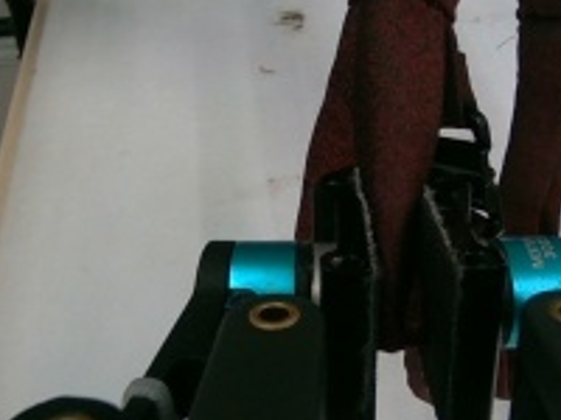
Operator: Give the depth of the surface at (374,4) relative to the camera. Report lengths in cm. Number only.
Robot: 8.8
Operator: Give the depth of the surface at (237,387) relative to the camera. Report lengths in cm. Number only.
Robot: 5.9
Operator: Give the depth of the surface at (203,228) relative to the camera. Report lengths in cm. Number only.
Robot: 31.3
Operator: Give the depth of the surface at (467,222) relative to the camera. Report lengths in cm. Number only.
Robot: 8.4
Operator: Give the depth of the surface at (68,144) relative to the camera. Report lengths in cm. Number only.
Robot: 35.5
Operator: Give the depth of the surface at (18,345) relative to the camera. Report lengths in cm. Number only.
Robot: 27.9
